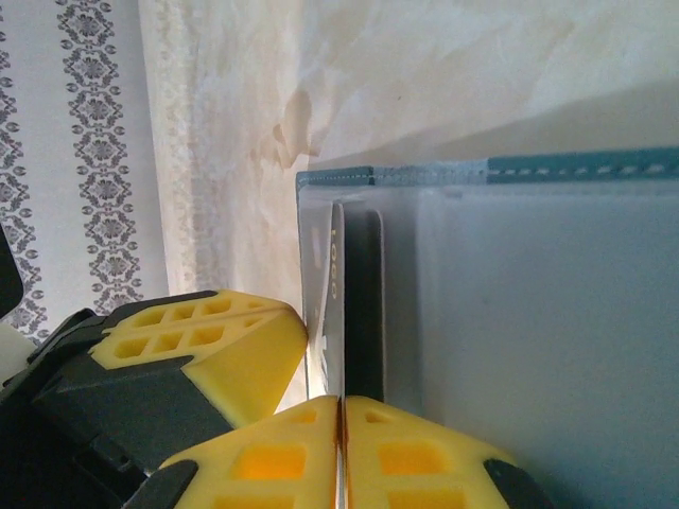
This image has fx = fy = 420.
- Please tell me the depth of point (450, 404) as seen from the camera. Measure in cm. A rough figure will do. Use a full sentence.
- The image puts point (450, 404) at a depth of 9 cm.
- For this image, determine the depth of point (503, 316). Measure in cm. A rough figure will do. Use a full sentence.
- The range from the camera to point (503, 316) is 8 cm.
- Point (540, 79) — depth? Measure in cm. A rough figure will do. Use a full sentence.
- The distance from the camera to point (540, 79) comes out to 7 cm.
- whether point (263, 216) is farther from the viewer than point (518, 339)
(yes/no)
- Yes.
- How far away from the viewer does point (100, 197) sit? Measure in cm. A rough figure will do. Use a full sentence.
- From the look of it, point (100, 197) is 63 cm from the camera.
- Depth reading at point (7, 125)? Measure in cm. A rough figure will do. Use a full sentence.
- Point (7, 125) appears at a camera distance of 58 cm.
